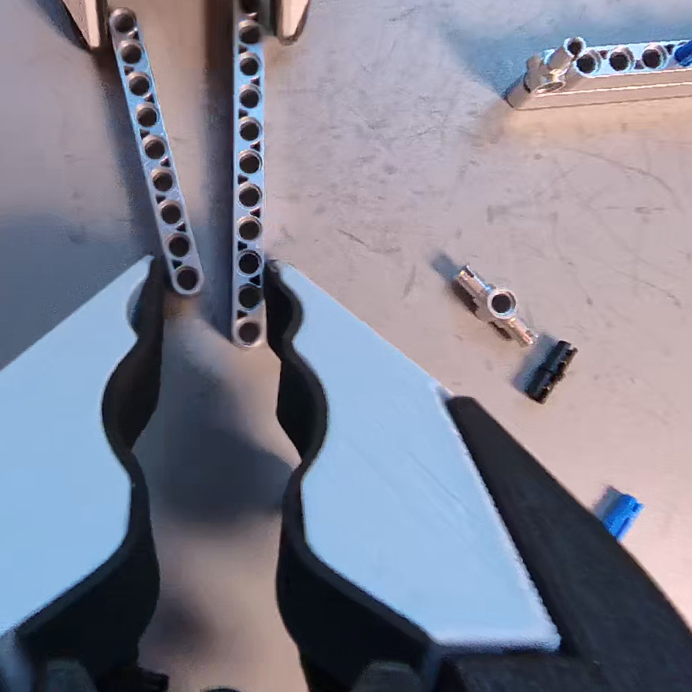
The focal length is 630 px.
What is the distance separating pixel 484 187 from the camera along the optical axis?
0.556 feet

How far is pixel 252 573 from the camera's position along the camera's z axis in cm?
14.9

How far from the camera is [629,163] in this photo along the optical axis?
0.18m

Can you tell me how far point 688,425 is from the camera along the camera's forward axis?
6.98 inches

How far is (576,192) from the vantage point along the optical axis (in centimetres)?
17.5

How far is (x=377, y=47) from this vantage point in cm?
16.5

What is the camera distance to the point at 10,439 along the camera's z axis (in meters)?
0.08

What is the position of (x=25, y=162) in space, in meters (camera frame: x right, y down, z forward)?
(-0.078, -0.045, 0.142)

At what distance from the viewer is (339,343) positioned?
0.11m

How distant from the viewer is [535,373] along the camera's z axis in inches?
6.64
